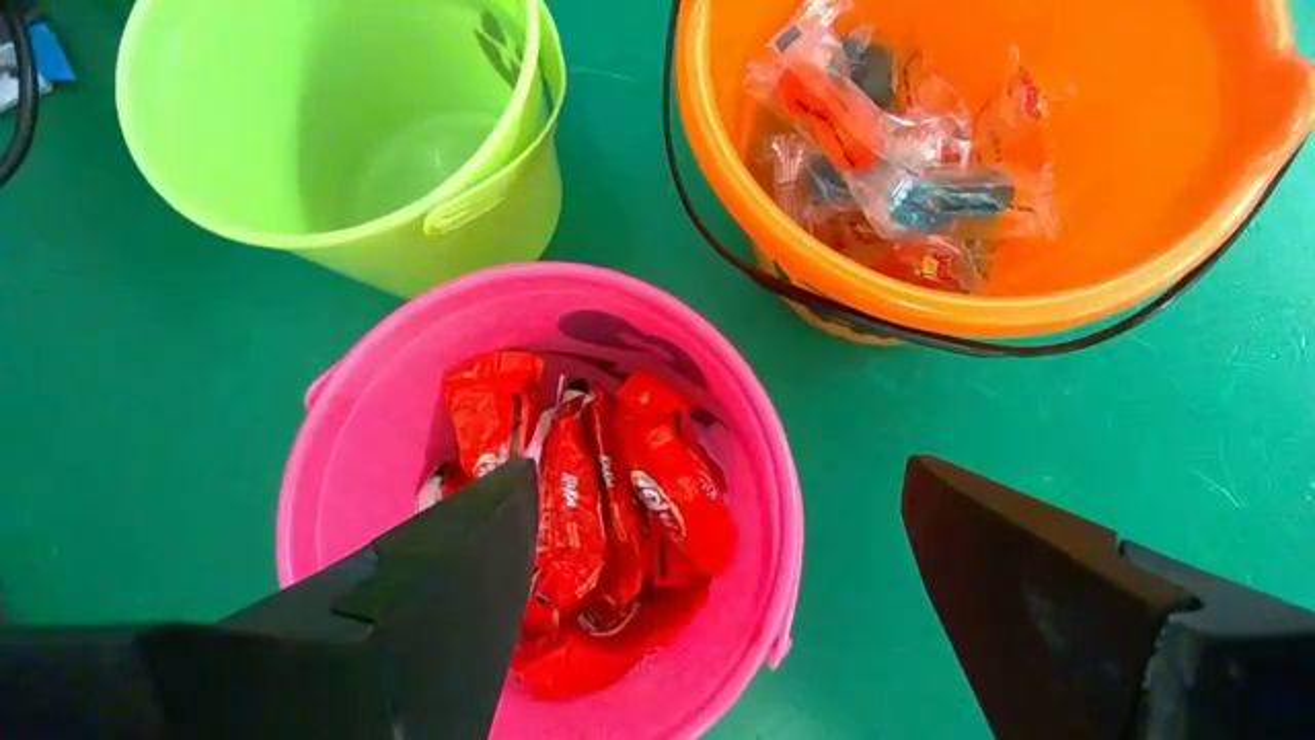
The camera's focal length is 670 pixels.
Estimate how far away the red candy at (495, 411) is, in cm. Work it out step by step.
Physical span ≈ 3.1 cm
Edge pixels: (453, 422), (537, 402)
Span in the image = √((537 − 453)² + (422 − 402)²) = 86 px
Depth = focal length × physical span / span in the image = 670 × 3.1 / 86 = 24.2 cm
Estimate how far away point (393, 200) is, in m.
0.334
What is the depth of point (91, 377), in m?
0.331
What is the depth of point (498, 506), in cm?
8.6
